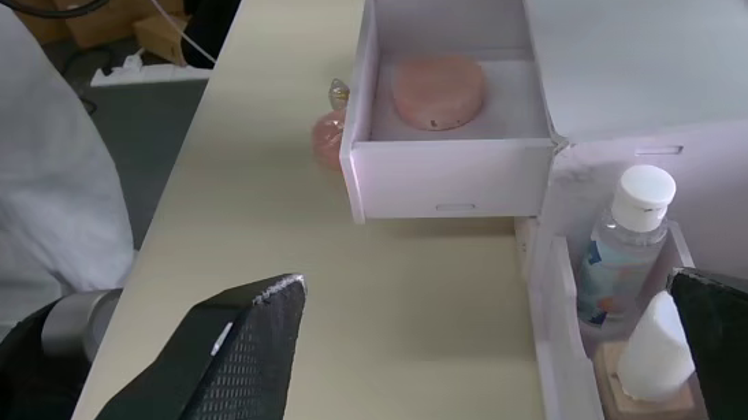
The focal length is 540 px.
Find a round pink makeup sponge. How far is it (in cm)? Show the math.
Pixel: (439, 93)
Edges: (393, 93), (484, 93)
Size in pixels = 484 − 393 = 91 px
Physical size ≈ 5.1 cm
Distance from the camera = focal length × physical size / size in pixels = 540 × 5.1 / 91 = 30.3 cm
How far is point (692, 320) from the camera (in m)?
0.095
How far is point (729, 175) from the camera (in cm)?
24.4
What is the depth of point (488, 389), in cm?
28.3
